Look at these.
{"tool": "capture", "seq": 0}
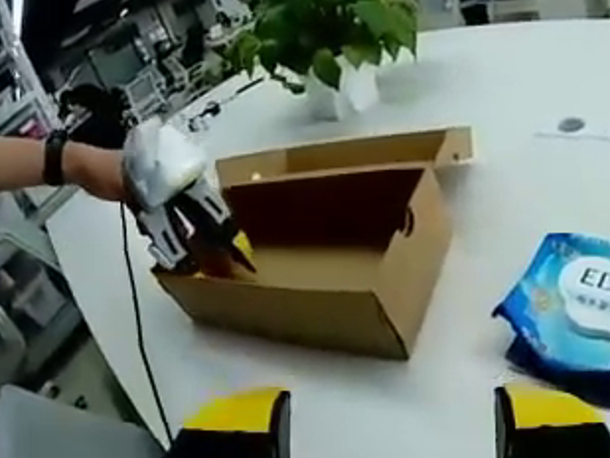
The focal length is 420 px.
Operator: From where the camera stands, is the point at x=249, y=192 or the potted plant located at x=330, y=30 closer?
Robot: the point at x=249, y=192
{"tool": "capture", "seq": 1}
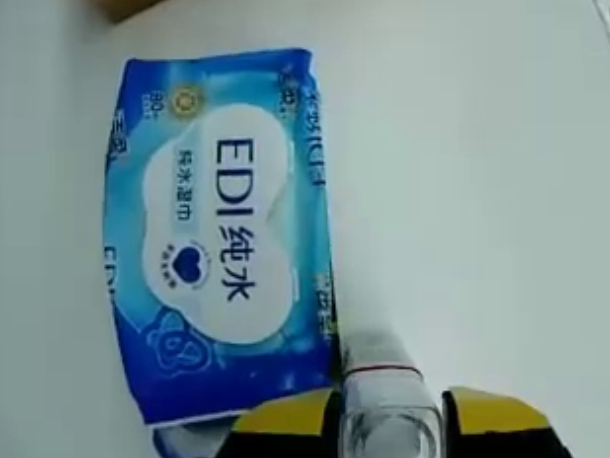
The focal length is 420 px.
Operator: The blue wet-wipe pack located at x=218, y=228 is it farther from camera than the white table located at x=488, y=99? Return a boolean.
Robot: false
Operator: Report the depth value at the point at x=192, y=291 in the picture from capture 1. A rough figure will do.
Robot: approx. 0.19 meters
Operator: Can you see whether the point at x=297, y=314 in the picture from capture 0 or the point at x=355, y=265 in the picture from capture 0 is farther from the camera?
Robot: the point at x=355, y=265 in the picture from capture 0
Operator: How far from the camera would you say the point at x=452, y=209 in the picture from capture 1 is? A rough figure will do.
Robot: approx. 0.22 meters
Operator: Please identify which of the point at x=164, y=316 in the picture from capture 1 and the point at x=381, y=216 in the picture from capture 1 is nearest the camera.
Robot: the point at x=164, y=316 in the picture from capture 1
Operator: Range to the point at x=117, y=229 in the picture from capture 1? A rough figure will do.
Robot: approx. 0.20 meters
